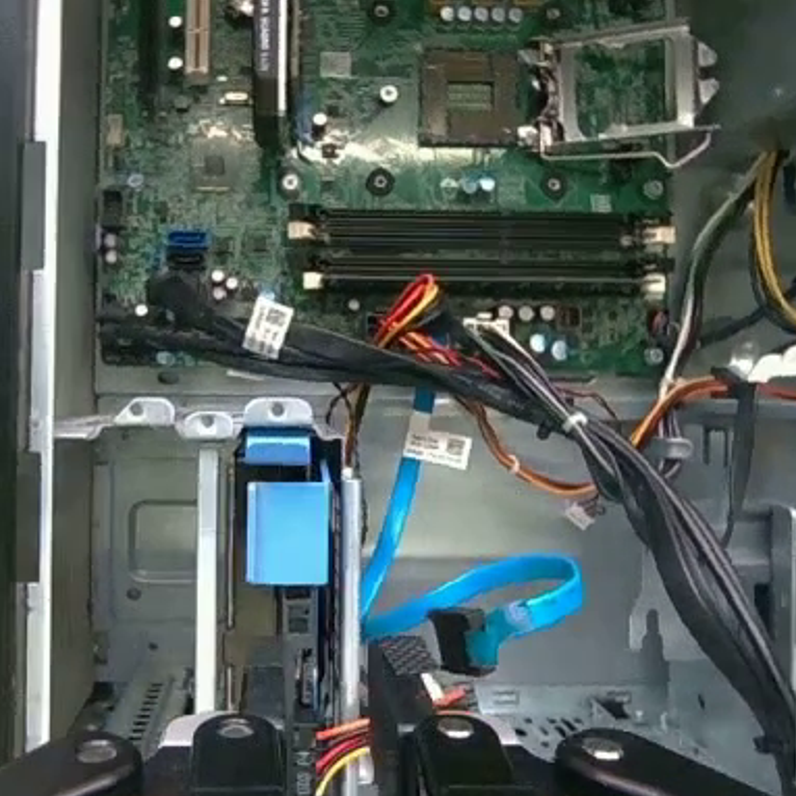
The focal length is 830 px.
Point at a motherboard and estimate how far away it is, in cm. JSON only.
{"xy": [395, 67], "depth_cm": 35.8}
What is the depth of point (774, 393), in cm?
27.8
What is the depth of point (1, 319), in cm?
19.6
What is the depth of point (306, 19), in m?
0.359
